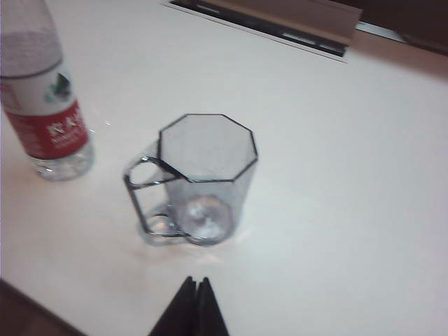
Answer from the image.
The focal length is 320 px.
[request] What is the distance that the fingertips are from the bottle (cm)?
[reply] 24.4 cm
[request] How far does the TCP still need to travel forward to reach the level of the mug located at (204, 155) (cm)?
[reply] 19.2 cm
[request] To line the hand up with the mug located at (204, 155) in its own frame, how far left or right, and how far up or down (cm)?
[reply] 1.6 cm to the left / 6.2 cm down
